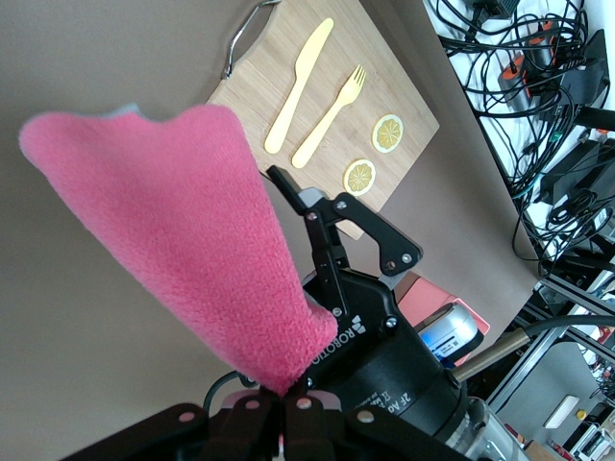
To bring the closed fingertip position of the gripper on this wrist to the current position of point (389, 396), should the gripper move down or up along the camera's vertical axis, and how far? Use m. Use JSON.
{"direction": "down", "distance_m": 0.023}

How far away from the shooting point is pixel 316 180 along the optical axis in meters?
0.551

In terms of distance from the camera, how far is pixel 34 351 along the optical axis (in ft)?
1.468

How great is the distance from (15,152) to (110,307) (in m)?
0.212

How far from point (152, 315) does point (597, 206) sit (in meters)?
1.198

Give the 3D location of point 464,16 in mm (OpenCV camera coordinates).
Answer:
(240, -339, 574)

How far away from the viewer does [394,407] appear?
19.5 cm

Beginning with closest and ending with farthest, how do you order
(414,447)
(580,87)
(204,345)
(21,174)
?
1. (414,447)
2. (21,174)
3. (204,345)
4. (580,87)

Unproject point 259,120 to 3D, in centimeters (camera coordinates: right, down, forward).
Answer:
(-6.3, -14.1, 46.1)

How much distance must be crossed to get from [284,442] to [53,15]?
1.321 ft

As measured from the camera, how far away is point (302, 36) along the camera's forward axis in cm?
44.3

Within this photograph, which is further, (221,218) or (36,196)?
(36,196)

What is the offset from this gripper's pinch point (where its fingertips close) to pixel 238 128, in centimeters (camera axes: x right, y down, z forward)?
(-2.4, -11.4, 1.6)

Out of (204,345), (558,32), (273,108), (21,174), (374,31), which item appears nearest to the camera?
(21,174)

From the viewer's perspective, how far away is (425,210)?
0.734m

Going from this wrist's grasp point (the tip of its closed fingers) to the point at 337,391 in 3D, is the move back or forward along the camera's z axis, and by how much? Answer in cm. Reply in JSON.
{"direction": "forward", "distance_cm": 3.0}

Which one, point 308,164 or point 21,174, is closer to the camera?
point 21,174

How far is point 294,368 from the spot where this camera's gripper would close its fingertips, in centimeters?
3.1

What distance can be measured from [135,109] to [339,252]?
11.71 inches

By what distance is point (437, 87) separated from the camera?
606 mm

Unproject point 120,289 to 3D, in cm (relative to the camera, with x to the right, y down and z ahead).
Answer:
(-24.2, 7.0, 47.1)

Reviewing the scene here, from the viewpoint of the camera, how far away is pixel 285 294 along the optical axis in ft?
0.482

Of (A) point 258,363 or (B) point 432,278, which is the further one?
(B) point 432,278

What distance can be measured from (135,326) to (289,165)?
0.304 meters

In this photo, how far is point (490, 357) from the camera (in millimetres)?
257

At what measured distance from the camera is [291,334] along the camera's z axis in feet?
0.463

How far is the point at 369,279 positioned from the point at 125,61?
33.1cm
